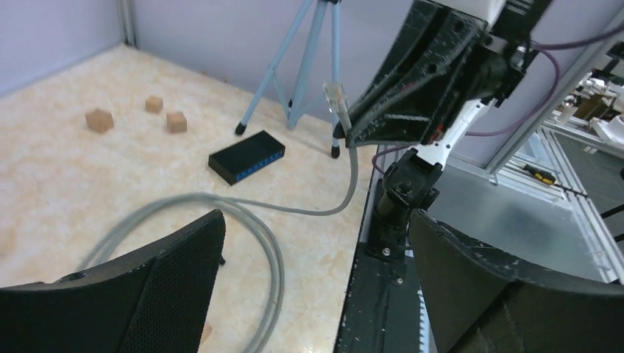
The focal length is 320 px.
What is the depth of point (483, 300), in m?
0.08
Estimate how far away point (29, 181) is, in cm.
47.9
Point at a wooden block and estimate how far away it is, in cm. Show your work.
Pixel: (100, 123)
Edge pixels: (96, 109), (102, 132)
Size in the image = √((102 − 96)² + (132 − 109)²) = 24 px
Physical size ≈ 4.3 cm
Distance from the camera = focal length × physical size ÷ size in the image = 320 × 4.3 ÷ 24 = 57.3 cm
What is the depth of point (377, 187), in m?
0.66
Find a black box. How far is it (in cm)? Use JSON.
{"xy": [250, 154], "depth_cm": 61.1}
